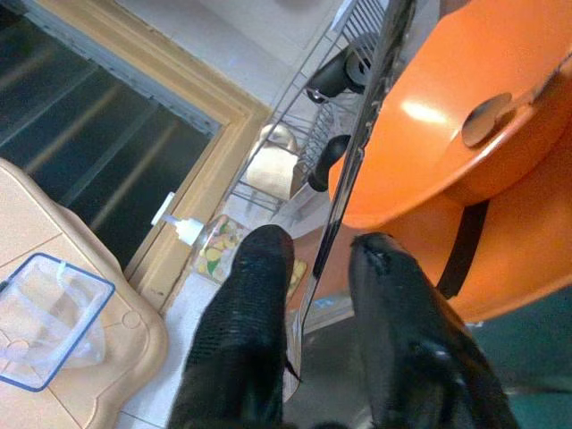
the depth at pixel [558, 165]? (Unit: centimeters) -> 17.1 centimeters
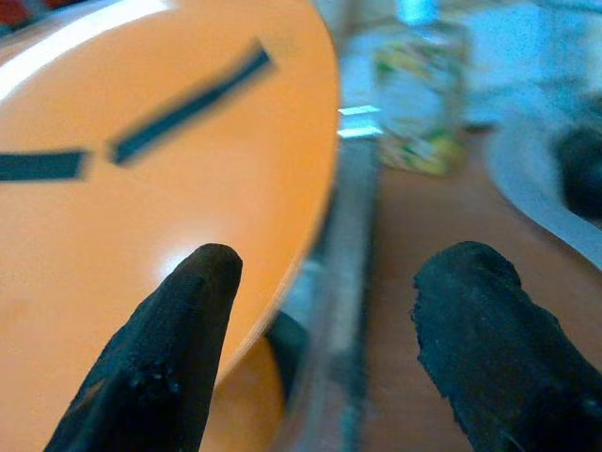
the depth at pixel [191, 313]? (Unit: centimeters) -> 6.9 centimeters
